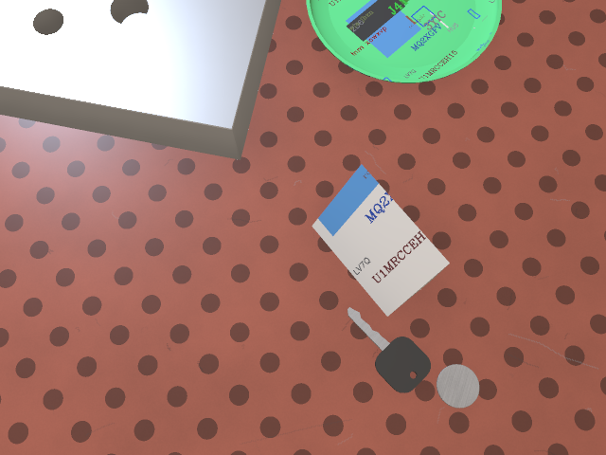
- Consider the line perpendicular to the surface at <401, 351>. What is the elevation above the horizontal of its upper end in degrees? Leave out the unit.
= 90
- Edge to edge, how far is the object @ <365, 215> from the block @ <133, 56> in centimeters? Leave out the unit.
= 6
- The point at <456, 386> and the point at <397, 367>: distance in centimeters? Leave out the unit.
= 3
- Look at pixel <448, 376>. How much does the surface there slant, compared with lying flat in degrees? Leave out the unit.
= 0
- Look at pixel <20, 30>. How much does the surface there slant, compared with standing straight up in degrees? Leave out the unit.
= 90
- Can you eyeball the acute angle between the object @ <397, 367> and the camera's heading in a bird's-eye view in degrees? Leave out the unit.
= 42
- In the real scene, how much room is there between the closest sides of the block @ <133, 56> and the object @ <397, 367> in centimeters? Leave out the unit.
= 11
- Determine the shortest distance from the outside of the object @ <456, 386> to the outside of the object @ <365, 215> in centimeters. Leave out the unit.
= 4
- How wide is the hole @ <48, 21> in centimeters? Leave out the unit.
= 2
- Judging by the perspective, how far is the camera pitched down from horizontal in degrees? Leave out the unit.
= 73
